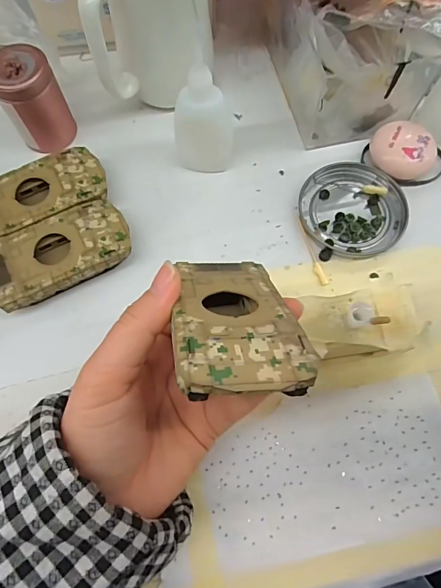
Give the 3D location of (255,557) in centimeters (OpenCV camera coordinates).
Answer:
(2.0, 15.0, 23.1)

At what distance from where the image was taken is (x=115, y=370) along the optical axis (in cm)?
16.6

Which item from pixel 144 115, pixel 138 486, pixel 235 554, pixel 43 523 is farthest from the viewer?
pixel 144 115

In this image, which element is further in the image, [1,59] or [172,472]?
[1,59]

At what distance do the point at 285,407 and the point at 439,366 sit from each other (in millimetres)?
107

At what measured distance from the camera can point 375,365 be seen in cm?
26.7

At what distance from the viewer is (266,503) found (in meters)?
0.241

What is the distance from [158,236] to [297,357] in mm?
190

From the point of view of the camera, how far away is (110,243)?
0.280 m

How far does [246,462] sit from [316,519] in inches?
1.99

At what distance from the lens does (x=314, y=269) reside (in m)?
0.295

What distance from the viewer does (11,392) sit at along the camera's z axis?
26.9 centimetres

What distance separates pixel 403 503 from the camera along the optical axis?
0.787 feet

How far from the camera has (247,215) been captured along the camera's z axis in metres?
0.314

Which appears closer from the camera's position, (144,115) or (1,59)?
(1,59)

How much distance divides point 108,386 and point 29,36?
0.295 metres

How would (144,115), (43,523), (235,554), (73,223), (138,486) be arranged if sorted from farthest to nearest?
(144,115)
(73,223)
(235,554)
(138,486)
(43,523)

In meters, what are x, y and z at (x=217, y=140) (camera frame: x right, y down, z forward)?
(-0.002, -0.113, 0.300)

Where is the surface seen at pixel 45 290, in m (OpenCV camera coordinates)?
(-0.117, -0.002, 0.270)

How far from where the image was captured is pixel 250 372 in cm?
13.8

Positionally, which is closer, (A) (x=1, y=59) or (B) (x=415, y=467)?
(B) (x=415, y=467)

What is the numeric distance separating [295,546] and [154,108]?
0.343m
